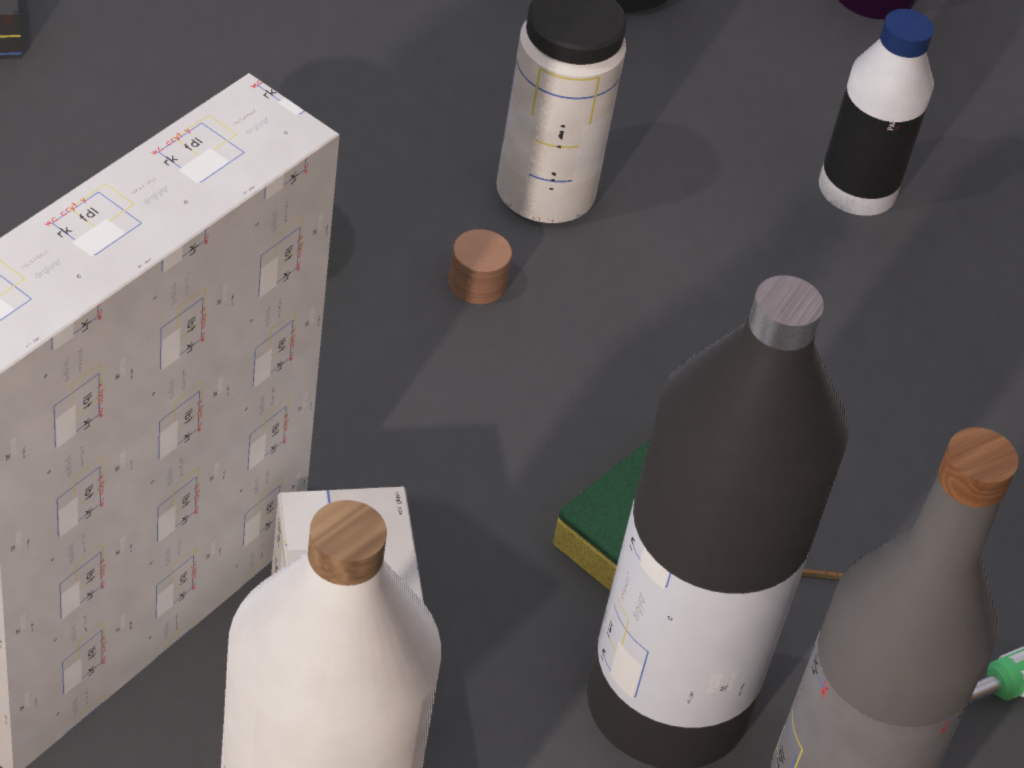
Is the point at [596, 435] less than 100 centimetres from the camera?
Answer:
No
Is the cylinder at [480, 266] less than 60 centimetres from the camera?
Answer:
No
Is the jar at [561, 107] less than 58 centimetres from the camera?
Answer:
No
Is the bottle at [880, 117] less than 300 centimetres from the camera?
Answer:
Yes
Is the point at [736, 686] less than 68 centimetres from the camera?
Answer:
No
